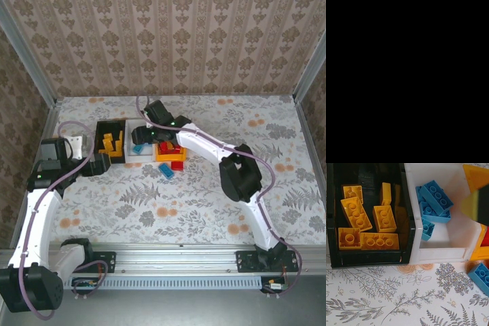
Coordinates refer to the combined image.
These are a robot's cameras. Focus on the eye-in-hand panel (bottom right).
> Quick sanity check: is the blue brick at x=485, y=279 closer than 5.5in to the end effector tips?
(1) Yes
(2) No
2
